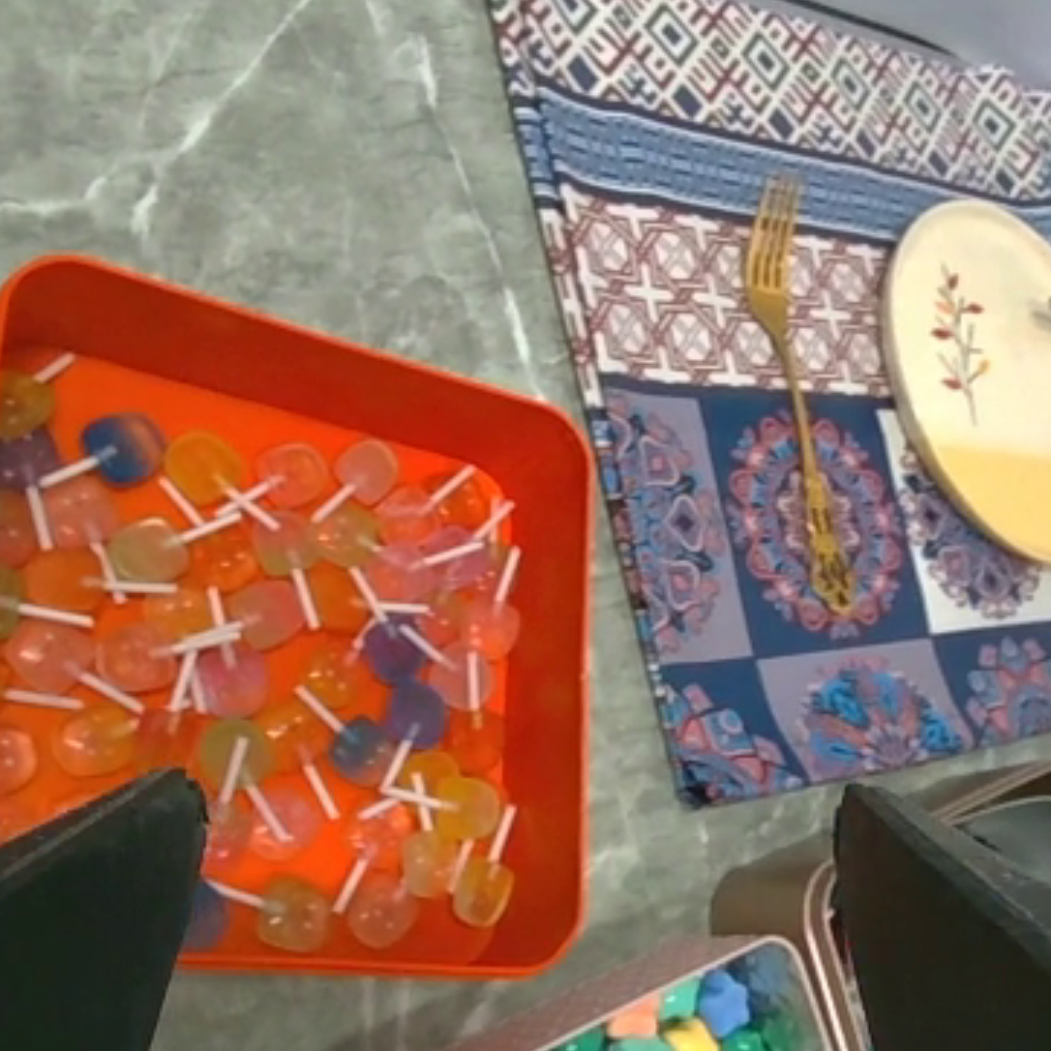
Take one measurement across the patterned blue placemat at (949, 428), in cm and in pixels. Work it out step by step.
Physical span ≈ 39.4 cm
Edge pixels: (853, 29), (1023, 735)
Apparent span = sqrt((1023 - 853)^2 + (735 - 29)^2) = 726 px
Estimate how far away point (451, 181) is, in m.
0.449
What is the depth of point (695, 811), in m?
0.447
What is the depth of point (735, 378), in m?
0.509
